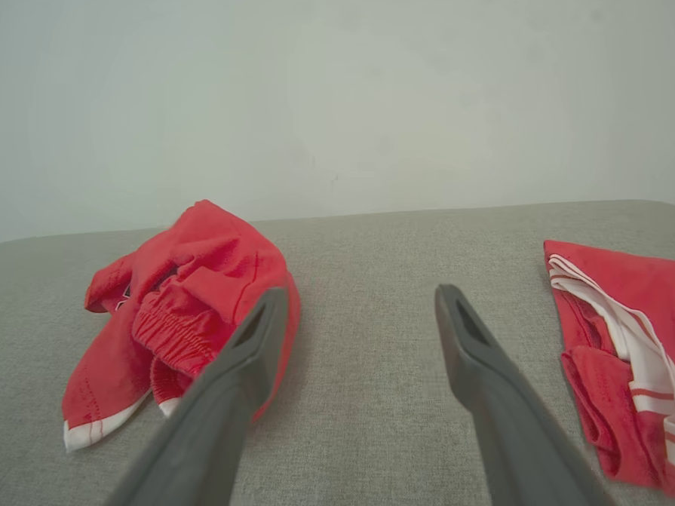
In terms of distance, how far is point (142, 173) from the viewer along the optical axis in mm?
680

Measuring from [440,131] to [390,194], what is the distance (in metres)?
0.12

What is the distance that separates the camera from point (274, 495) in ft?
0.59

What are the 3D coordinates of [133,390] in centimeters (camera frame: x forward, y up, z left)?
(23.1, -8.5, 12.5)

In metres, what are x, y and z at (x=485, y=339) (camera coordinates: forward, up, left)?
(0.084, -0.021, -0.036)

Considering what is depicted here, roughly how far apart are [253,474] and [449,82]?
53.6 cm

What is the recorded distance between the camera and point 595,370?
0.19 metres

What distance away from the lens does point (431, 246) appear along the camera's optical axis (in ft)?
1.18

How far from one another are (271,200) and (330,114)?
0.18 metres

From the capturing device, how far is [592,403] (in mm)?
178

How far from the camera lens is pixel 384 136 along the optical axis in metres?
0.58

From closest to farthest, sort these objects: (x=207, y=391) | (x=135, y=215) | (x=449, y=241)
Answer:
(x=207, y=391)
(x=449, y=241)
(x=135, y=215)

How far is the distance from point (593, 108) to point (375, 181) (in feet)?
1.10

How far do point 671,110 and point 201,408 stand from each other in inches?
27.44

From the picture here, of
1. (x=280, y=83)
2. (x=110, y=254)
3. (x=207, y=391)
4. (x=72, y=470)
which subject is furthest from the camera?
(x=280, y=83)

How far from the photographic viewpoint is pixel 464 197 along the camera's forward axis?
1.964 feet

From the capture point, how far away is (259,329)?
0.09m

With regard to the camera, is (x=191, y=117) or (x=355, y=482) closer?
(x=355, y=482)

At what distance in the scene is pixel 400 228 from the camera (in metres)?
0.41

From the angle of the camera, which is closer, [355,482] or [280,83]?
[355,482]

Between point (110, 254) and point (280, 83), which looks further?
point (280, 83)

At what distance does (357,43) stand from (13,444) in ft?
1.83

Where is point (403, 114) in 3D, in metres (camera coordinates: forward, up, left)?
(0.561, 0.206, -0.100)
